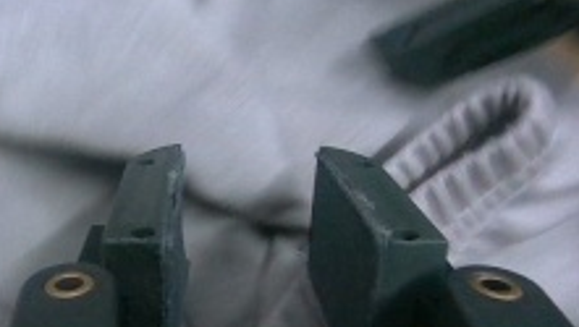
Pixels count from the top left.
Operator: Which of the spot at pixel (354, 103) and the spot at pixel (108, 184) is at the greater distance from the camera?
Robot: It would be the spot at pixel (354, 103).
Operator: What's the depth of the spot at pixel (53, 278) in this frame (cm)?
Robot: 6.7 centimetres from the camera.
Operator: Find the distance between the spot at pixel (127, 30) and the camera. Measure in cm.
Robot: That's 13.9 centimetres.
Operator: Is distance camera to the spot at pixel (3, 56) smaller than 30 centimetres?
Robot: yes
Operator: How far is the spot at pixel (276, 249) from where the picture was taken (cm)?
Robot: About 11.6 centimetres from the camera.
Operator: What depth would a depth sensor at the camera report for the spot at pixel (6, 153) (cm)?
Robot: It's about 11.7 centimetres away.
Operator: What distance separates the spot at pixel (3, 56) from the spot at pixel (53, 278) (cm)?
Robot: I'd say 8.1 centimetres.
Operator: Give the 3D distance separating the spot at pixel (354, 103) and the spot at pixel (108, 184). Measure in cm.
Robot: Roughly 6.9 centimetres.
